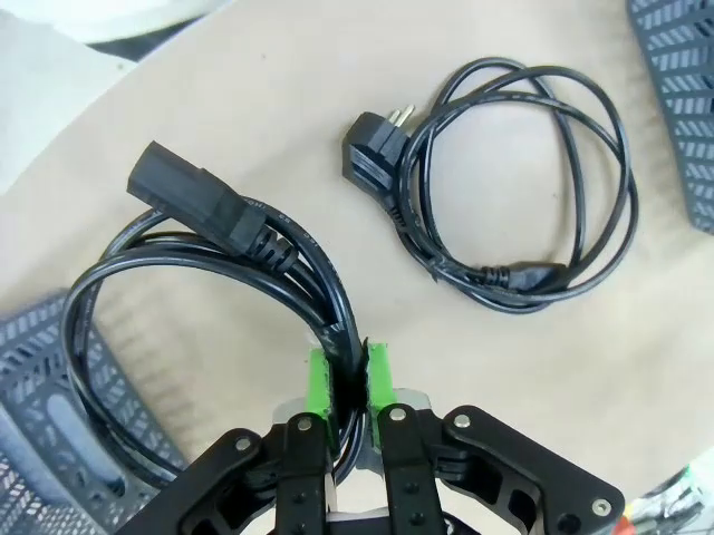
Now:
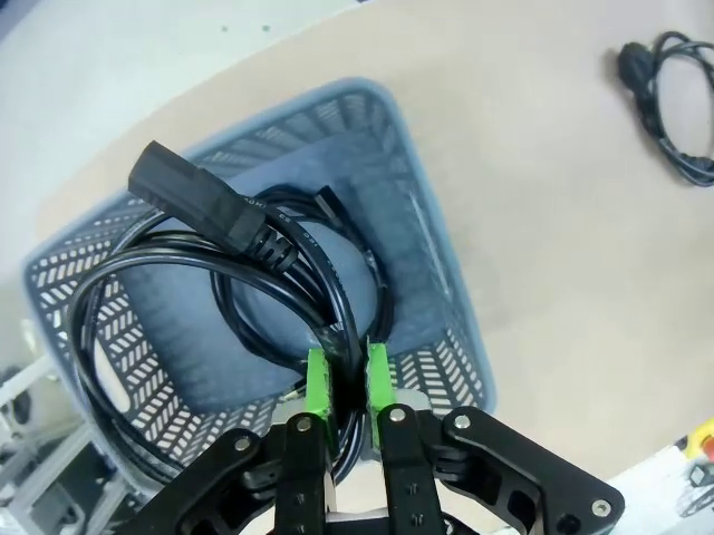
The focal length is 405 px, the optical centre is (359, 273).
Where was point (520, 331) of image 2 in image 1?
hidden
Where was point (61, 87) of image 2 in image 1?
out of view
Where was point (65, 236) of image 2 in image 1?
out of view
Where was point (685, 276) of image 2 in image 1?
[508, 417]
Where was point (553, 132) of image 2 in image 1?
hidden
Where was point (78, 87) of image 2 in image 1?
out of view
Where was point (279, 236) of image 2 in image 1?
on the gripper
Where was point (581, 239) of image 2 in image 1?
hidden
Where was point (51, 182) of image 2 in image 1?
out of view
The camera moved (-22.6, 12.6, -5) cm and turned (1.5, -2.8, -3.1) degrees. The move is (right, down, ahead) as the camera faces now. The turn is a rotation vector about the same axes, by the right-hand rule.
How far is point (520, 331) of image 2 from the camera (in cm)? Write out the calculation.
Match in image 1: hidden, so can't triangulate
Depth ≈ 36.0 cm
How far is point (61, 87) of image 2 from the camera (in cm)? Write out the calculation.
Match in image 1: out of view, so can't triangulate
Depth ≈ 32.3 cm
